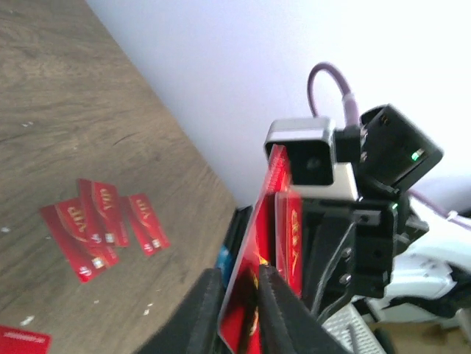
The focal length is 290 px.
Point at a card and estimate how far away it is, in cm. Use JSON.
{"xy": [64, 217], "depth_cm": 29.7}
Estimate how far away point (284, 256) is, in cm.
12.6
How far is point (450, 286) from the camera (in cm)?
41.3
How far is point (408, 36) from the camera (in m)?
0.562
